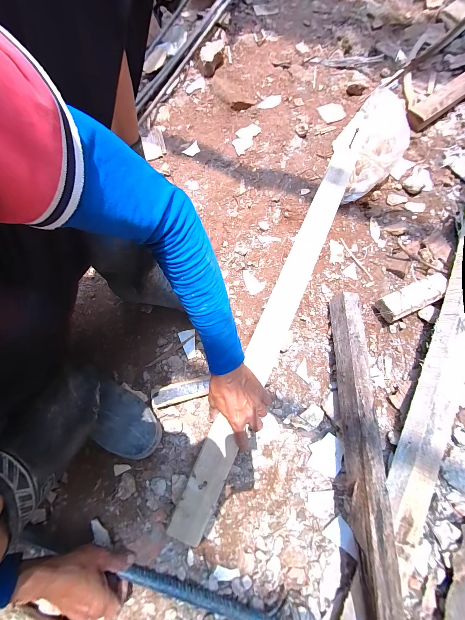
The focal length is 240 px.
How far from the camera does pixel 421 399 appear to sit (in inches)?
17.55

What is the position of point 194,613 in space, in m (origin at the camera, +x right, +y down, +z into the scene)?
(-0.066, 0.518, 0.404)

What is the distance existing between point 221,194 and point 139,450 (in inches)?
24.63

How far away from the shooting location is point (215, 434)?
16.29 inches

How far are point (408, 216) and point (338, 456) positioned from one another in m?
0.597

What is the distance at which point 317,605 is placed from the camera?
40.6cm

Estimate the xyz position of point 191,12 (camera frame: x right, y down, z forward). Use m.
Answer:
(-0.154, -1.123, 0.893)

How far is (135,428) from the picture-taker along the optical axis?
0.435m

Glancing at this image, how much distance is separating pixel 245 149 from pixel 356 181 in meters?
0.323

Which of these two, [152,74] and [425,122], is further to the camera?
[152,74]

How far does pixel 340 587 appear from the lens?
1.384ft

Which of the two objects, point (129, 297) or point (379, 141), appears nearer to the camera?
point (129, 297)

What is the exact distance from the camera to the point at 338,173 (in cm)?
57.1

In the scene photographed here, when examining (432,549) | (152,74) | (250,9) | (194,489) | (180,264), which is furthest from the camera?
(250,9)

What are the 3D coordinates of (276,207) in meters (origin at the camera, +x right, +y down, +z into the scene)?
(0.116, -0.267, 0.620)

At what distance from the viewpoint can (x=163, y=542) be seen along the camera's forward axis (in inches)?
17.06

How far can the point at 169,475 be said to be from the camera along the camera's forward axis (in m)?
0.463

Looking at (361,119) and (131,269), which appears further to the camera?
(361,119)

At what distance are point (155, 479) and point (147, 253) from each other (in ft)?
1.419

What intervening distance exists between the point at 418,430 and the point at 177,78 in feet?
3.748

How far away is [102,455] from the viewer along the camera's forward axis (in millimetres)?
478

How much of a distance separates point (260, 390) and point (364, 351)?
21.0 centimetres

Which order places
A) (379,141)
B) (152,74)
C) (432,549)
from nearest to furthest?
(432,549) → (379,141) → (152,74)
